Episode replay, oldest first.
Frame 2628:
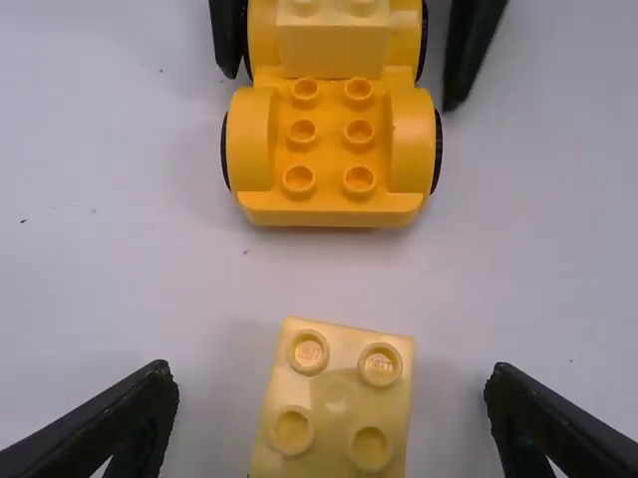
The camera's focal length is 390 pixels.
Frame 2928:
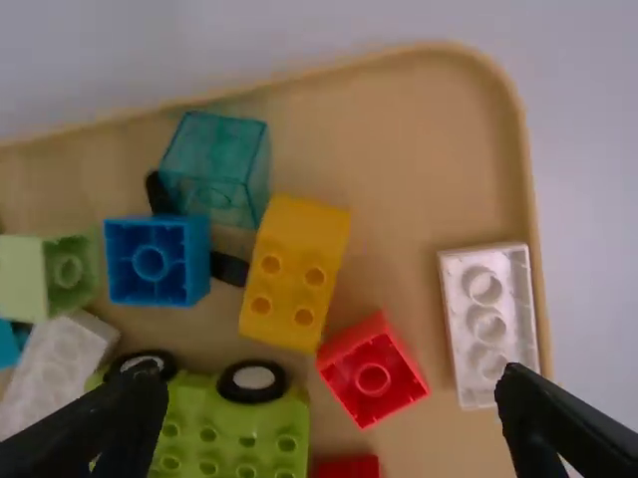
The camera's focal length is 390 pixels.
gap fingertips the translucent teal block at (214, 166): 8 centimeters
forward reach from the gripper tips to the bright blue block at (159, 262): 6 centimeters
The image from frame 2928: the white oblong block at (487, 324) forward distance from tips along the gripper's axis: 5 centimeters
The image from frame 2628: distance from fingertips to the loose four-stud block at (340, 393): 1 centimeter
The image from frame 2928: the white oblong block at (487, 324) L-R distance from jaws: right 6 centimeters
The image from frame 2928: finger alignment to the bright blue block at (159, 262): left 6 centimeters; up 0 centimeters
